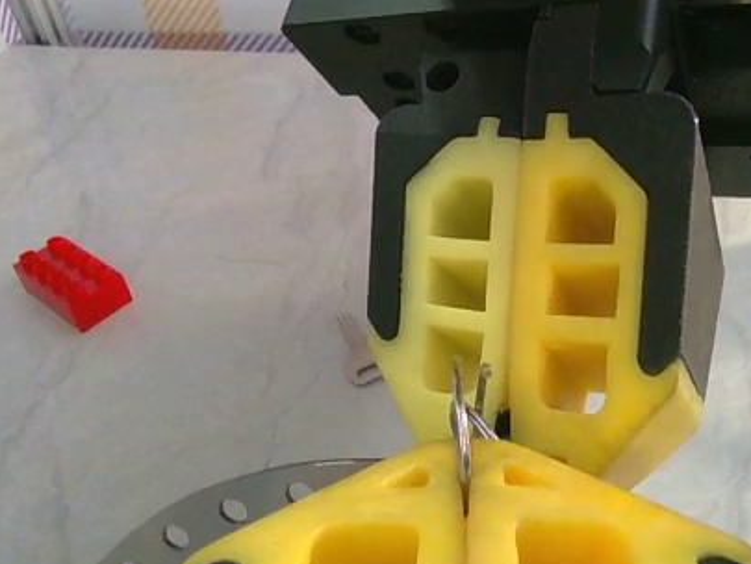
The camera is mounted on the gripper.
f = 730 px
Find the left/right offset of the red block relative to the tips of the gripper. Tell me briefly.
20.1 centimetres to the left, approximately.
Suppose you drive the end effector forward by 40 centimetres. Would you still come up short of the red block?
no
